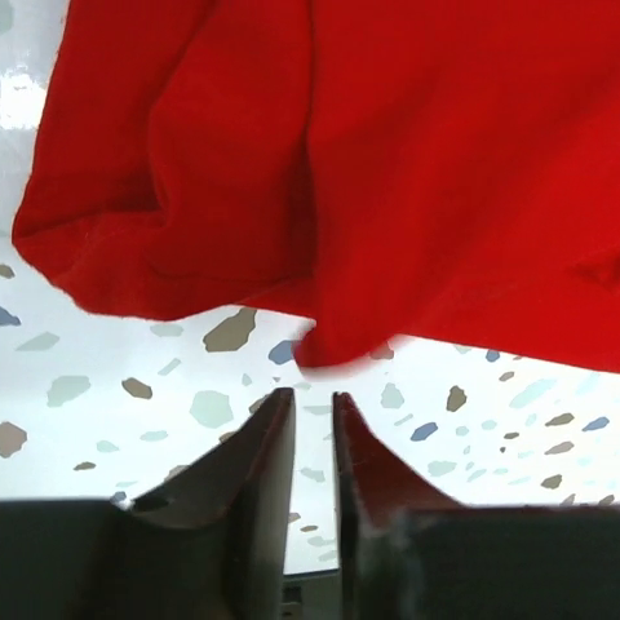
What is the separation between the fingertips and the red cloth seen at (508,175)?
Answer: around 0.105 m
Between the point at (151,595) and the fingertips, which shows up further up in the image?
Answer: the fingertips
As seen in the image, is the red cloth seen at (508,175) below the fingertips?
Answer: no
